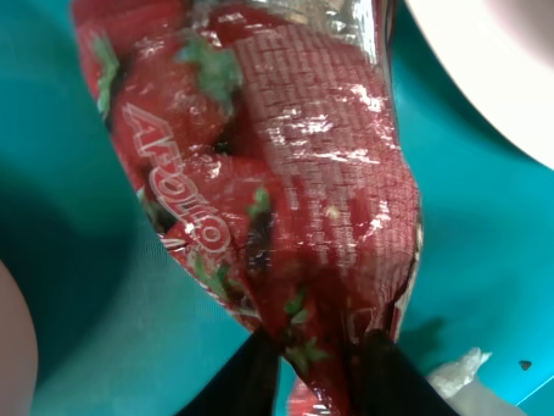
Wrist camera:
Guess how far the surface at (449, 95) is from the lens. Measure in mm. The depth is 97 millimeters.
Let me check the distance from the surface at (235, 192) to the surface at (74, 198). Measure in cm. ~4.8 centimeters
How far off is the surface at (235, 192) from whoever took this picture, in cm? Approximately 7.4 centimeters.
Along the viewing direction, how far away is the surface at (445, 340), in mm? It's about 126 millimeters away.
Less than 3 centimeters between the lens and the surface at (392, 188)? no
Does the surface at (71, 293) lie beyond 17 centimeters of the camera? no
